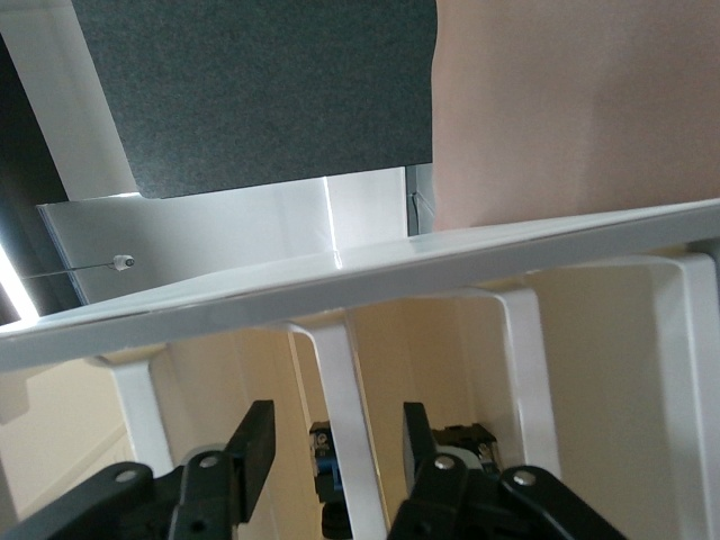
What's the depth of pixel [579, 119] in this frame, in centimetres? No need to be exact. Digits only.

26

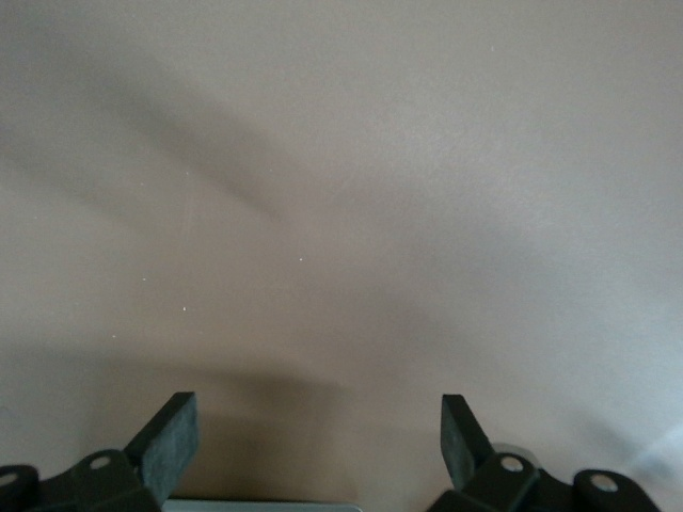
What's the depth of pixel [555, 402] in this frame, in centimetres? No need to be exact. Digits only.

41

